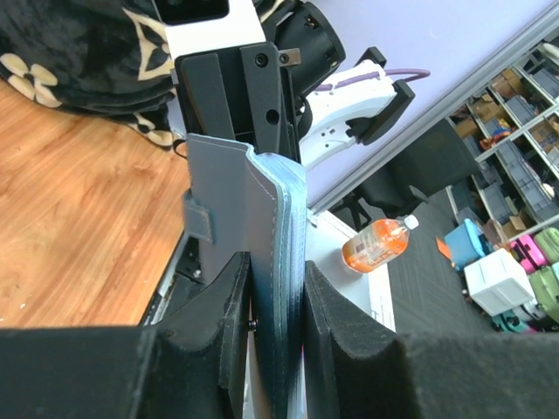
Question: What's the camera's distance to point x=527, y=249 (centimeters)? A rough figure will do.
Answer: 390 centimeters

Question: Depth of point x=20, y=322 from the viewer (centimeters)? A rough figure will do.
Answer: 44 centimeters

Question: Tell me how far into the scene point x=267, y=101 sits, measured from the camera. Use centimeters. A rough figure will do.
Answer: 22 centimeters

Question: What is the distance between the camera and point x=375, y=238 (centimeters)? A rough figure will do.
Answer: 92 centimeters

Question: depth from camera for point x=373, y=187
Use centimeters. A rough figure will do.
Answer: 249 centimeters

